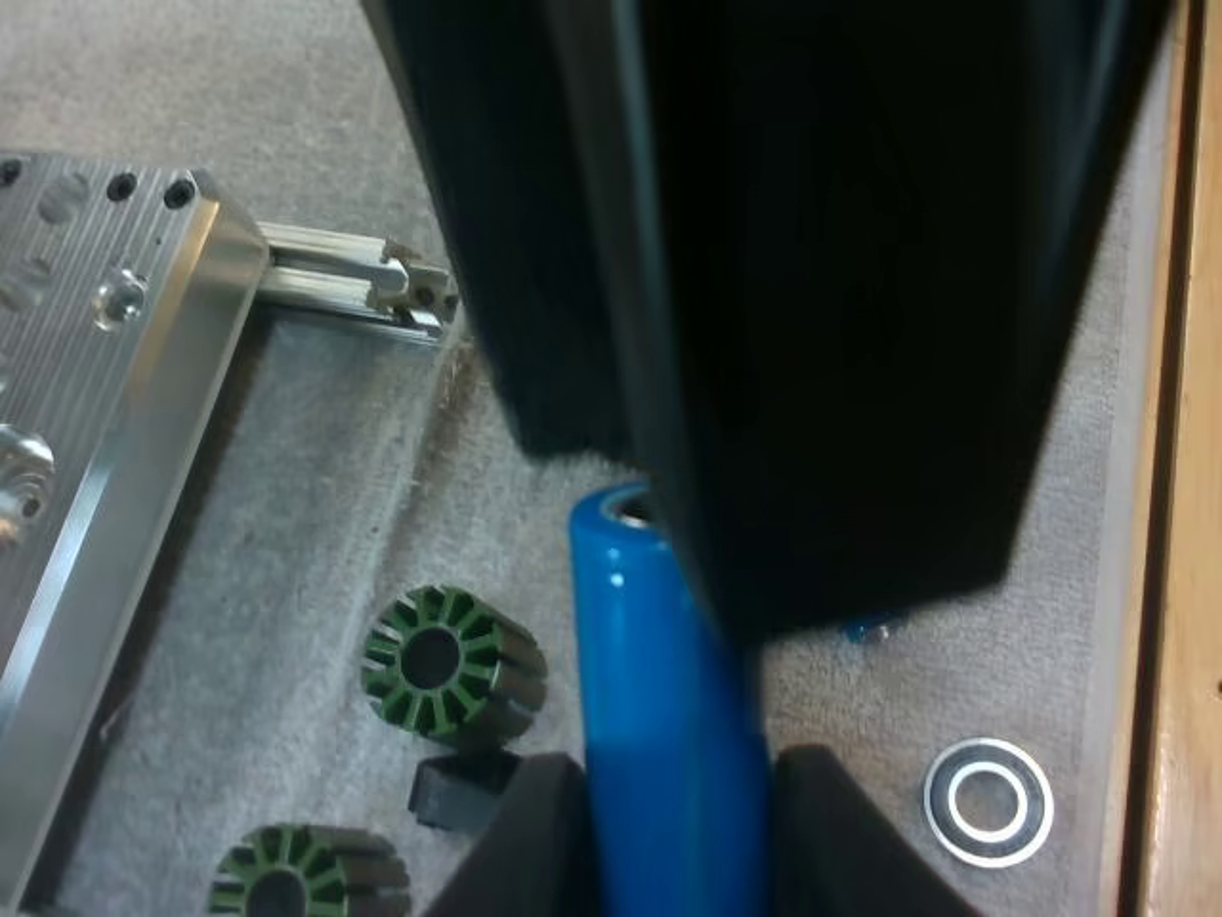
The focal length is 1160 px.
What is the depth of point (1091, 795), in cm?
29.2
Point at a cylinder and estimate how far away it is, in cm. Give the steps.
Location: (659, 707)
Edges: (583, 711), (749, 696)
Span in the image = √((749 - 583)² + (711 - 696)²) = 167 px
Real span ≈ 1.3 cm
Depth = focal length × real span / span in the image = 1160 × 1.3 / 167 = 9.0 cm
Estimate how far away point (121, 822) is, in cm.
34.9
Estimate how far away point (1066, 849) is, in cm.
28.9
